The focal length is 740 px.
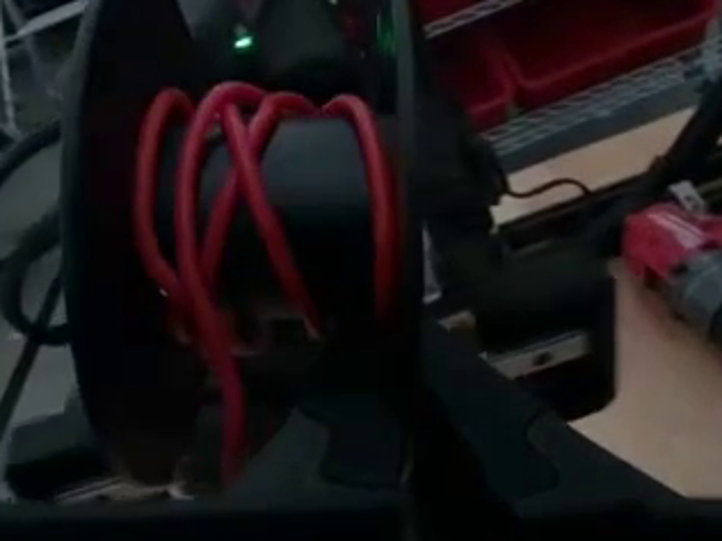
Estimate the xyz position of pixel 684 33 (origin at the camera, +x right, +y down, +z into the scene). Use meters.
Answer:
(0.817, -0.602, 1.846)

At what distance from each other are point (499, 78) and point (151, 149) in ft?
6.30

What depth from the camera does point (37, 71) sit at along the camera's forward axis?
15.535 feet

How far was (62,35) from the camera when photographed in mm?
4674

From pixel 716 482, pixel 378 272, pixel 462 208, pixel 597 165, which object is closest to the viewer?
pixel 378 272

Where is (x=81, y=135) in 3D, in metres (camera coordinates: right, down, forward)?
(-0.039, -0.019, 0.100)

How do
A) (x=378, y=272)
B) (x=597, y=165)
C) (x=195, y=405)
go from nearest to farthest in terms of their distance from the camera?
(x=378, y=272)
(x=195, y=405)
(x=597, y=165)

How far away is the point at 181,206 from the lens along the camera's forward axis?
110 mm

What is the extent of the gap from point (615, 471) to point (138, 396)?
73 mm

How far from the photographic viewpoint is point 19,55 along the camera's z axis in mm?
4677

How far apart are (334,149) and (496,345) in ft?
0.41

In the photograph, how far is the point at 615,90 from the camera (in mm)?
1946

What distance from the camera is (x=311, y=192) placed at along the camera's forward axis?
4.30 inches

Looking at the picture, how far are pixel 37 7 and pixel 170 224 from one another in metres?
5.28

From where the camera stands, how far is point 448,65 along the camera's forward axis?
6.535 ft

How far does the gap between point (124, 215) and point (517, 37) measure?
203.6 centimetres

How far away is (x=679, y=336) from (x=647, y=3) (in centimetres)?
175.0

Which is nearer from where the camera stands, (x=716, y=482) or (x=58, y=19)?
(x=716, y=482)

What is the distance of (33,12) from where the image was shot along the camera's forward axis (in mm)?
4664

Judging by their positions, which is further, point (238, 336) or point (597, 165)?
point (597, 165)

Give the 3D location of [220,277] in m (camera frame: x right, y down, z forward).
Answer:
(-0.022, 0.001, 0.114)

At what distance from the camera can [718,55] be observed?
75.11 inches

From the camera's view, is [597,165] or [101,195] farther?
[597,165]
